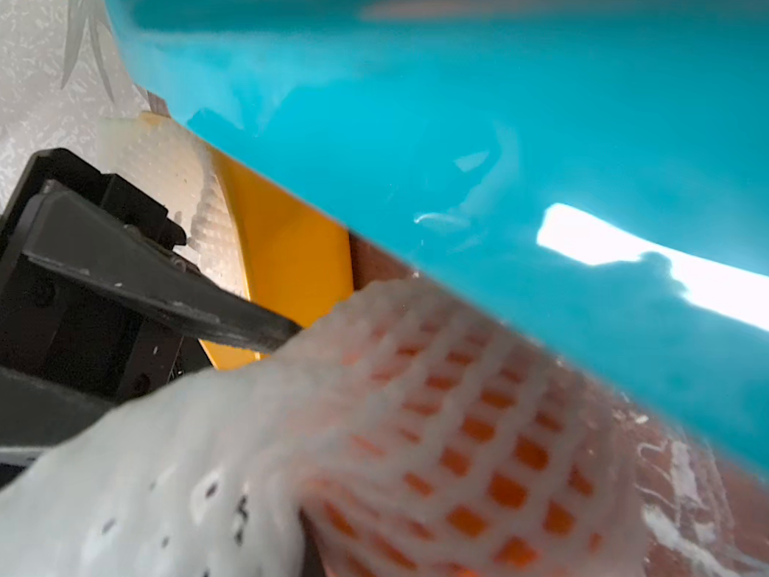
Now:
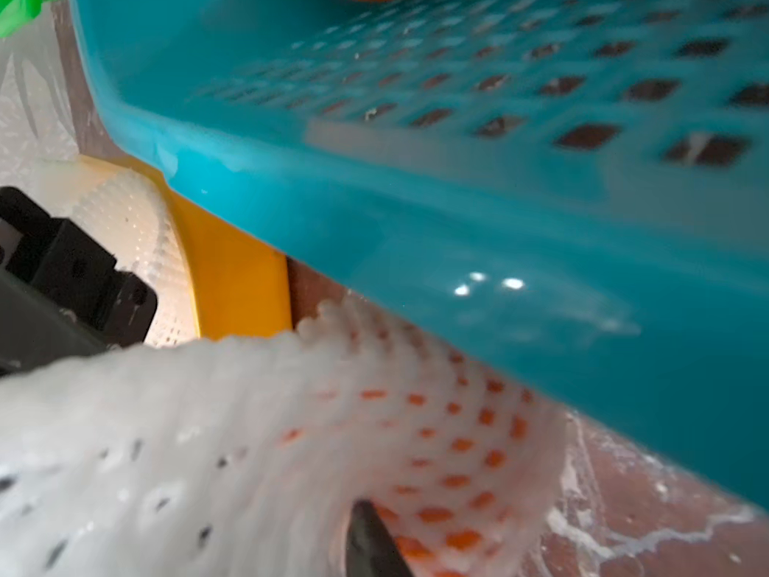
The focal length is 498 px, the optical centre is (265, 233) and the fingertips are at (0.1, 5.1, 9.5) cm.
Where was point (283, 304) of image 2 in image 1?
[344, 272]
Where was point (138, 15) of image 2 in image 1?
out of view
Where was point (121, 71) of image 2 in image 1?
out of view
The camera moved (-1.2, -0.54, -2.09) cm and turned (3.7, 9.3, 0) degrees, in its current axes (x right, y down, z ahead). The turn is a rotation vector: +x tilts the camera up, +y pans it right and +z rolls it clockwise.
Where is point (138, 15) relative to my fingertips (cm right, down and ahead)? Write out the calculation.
Match in image 1: out of view, so can't triangulate
Estimated depth ≈ 15.1 cm
Right of the camera ≈ -3.8 cm
Down from the camera ≈ -6.2 cm
Offset = (right, down, depth) - fingertips = (-3.8, -6.2, 15.1) - (0.1, 5.1, 9.5) = (-3.9, -11.3, 5.6) cm
Would the fingertips close on that exact spot? no
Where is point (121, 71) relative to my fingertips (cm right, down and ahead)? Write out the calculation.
Match in image 1: out of view, so can't triangulate
Estimated depth ≈ 14.9 cm
Right of the camera ≈ -4.3 cm
Down from the camera ≈ -4.5 cm
Offset = (right, down, depth) - fingertips = (-4.3, -4.5, 14.9) - (0.1, 5.1, 9.5) = (-4.4, -9.6, 5.4) cm
Would the fingertips close on that exact spot? no
